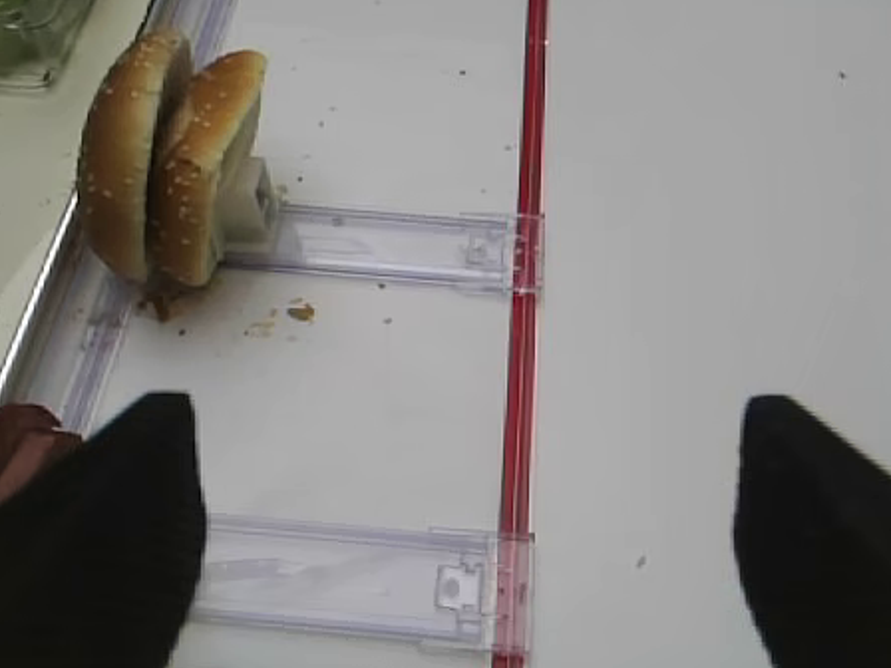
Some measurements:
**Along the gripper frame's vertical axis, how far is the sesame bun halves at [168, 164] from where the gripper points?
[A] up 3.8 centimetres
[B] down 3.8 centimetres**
B

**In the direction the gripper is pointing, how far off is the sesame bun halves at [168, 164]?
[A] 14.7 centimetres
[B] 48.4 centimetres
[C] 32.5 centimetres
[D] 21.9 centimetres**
D

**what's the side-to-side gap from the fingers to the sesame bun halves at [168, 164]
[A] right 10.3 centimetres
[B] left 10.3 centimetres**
B

